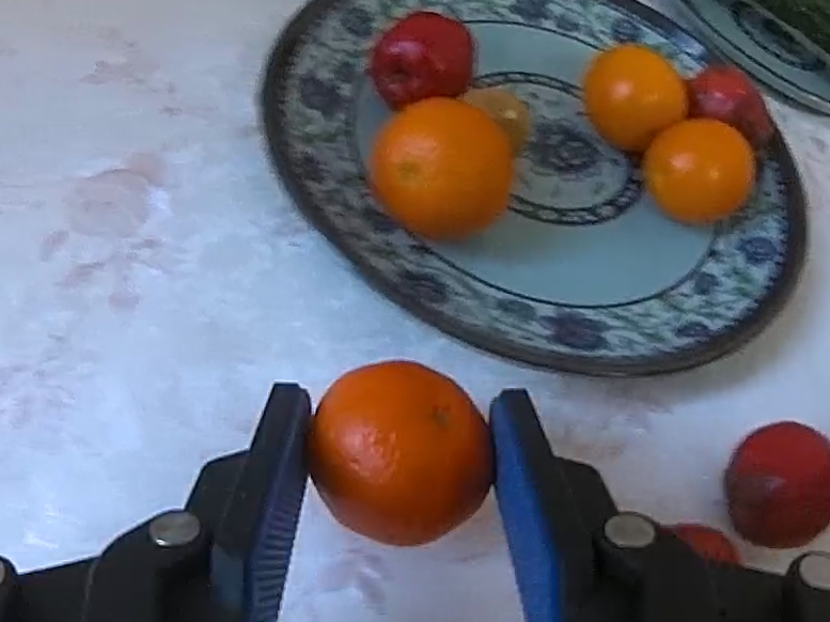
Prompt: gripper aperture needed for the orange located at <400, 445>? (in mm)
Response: ~31 millimeters.

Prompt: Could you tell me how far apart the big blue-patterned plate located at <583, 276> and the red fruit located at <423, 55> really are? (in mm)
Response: ~75 millimeters.

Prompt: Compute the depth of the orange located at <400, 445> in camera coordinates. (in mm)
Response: ~104 millimeters.

